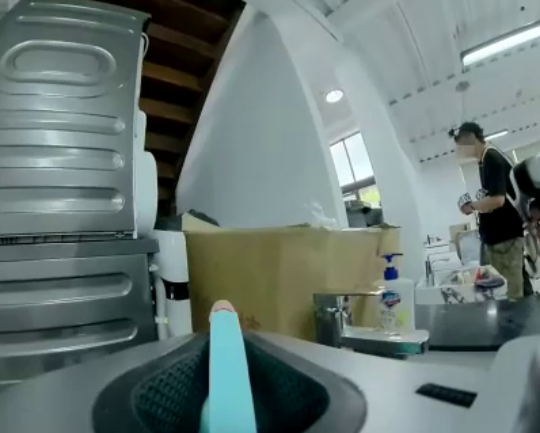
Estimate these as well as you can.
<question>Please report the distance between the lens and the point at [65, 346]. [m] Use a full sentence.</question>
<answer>Looking through the camera, the point at [65, 346] is about 0.207 m away.</answer>
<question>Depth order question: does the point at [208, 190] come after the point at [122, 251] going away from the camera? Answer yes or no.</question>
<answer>yes</answer>
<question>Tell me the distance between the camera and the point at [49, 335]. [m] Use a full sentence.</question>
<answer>The camera sees the point at [49, 335] at a depth of 0.191 m.</answer>
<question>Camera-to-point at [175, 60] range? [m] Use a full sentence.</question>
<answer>The distance between the camera and the point at [175, 60] comes out to 1.257 m.</answer>
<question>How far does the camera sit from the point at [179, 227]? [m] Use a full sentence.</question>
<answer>The estimated depth of the point at [179, 227] from the camera is 1.090 m.</answer>
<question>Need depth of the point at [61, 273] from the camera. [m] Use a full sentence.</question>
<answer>The distance between the camera and the point at [61, 273] comes out to 0.239 m.</answer>
